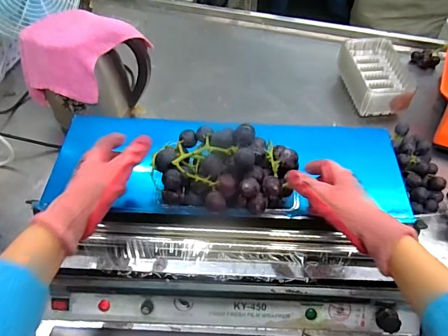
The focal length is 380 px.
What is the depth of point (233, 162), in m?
0.45
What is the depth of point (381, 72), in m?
0.84
